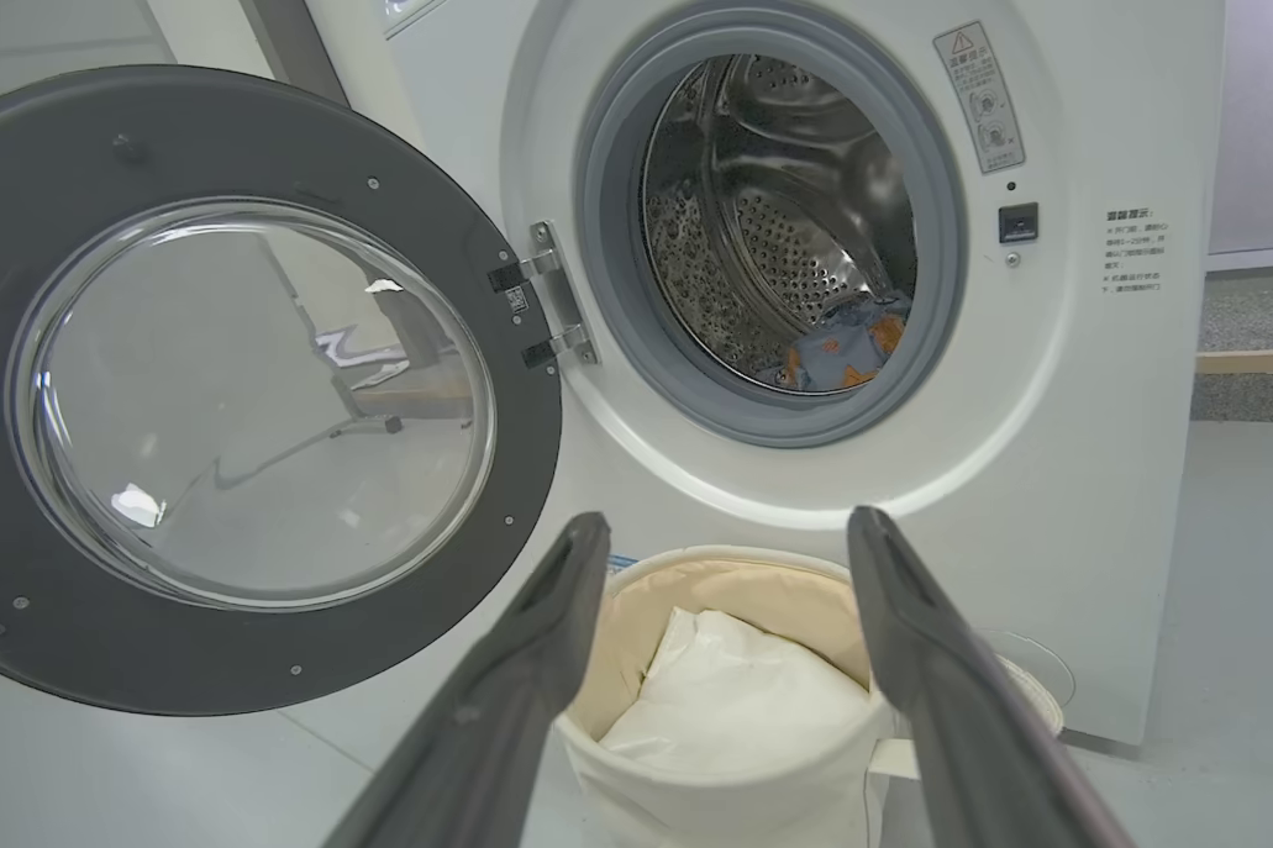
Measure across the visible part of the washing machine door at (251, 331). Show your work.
Physical span ≈ 45.4 cm
Edges: (251, 75), (251, 711)
Span in pixels = 711 - 75 = 636 px
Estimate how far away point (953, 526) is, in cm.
49.3
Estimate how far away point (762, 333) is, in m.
0.887
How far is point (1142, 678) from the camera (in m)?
0.480
